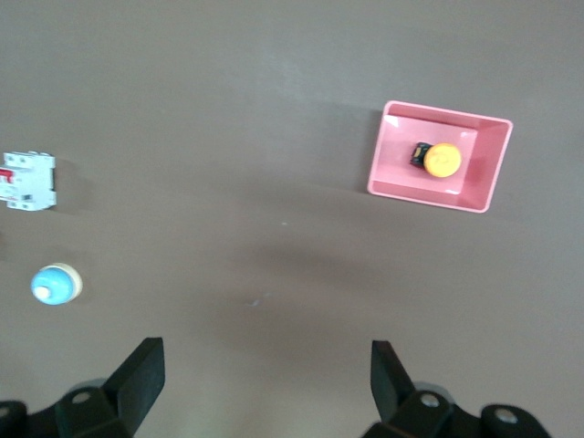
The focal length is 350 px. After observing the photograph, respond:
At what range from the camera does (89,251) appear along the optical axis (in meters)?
0.55

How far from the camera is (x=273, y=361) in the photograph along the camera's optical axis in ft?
1.87

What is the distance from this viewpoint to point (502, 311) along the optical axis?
1.713 feet

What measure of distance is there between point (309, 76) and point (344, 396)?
496 millimetres

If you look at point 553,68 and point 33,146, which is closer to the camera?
point 553,68

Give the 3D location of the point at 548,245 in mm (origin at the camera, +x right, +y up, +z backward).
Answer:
(360, -35, -494)

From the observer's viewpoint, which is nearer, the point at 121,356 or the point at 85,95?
the point at 85,95

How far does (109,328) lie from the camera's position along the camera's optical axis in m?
0.58

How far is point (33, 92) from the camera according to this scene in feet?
1.63

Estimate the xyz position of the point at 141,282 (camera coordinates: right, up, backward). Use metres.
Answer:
(-0.240, -0.098, -0.555)

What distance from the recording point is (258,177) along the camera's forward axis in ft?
1.65

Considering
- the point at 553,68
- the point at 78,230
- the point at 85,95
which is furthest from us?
the point at 78,230

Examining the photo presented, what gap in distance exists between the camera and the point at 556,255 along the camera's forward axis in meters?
0.50

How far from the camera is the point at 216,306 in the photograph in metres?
0.56

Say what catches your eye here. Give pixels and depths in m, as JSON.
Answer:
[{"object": "pink plastic bin", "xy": [388, 155], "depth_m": 0.481}, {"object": "orange-yellow-capped push button", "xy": [443, 161], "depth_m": 0.399}]

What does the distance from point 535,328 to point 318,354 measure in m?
0.33

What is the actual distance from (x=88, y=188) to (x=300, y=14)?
38.9 cm

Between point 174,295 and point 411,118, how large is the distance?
0.44 meters
